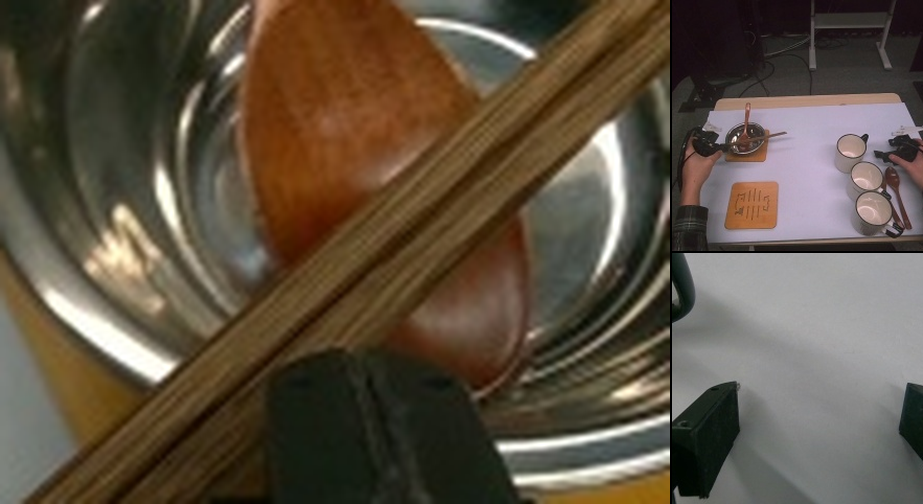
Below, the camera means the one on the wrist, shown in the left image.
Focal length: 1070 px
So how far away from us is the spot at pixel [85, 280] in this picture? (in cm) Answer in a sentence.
It's 12.8 cm away.
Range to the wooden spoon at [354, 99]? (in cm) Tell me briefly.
Somewhere near 15.8 cm.
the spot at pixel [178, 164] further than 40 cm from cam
Nope
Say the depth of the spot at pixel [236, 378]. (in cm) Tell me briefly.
Around 11.1 cm.
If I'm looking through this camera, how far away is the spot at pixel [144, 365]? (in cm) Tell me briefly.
10.9 cm, roughly.
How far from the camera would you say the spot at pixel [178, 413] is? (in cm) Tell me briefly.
Somewhere near 10.3 cm.
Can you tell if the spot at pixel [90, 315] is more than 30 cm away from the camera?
Nope
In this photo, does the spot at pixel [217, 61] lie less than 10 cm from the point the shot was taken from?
Nope
